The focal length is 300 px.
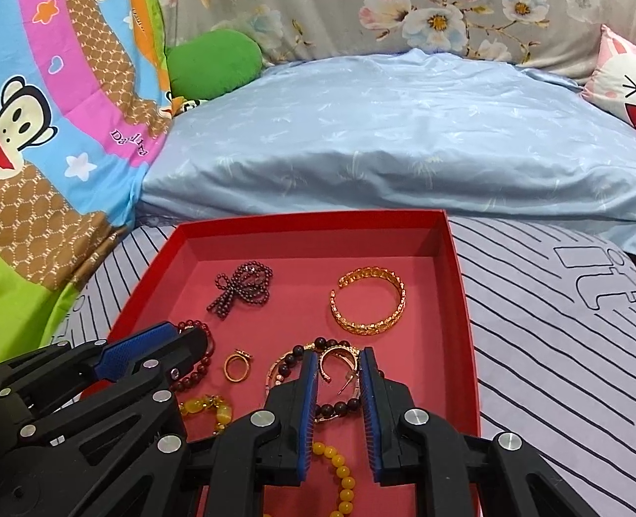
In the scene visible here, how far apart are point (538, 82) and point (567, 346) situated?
94.1 centimetres

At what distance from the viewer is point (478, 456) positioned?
2.37 inches

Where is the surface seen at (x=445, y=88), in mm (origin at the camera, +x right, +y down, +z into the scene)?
(270, -381, 558)

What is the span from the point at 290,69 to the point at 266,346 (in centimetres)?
97.1

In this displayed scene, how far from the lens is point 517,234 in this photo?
0.825 feet

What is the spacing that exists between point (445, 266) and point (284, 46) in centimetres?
107.6

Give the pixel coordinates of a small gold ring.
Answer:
(237, 366)

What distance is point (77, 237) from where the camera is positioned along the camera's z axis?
34.1cm

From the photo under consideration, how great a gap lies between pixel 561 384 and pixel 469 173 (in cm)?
26.0

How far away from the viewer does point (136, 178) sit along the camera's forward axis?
0.435 meters

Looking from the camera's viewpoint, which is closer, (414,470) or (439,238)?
(414,470)

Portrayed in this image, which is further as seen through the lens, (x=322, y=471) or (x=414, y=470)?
(x=322, y=471)

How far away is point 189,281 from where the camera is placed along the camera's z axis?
0.925 ft

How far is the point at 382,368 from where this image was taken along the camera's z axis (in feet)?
0.606

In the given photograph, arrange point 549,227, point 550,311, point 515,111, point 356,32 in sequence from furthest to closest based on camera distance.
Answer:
1. point 356,32
2. point 515,111
3. point 549,227
4. point 550,311

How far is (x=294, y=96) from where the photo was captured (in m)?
0.616

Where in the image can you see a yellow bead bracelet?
[322,496]

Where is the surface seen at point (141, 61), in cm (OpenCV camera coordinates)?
(-47.2, -53.1, 58.4)

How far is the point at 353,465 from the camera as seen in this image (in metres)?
0.141
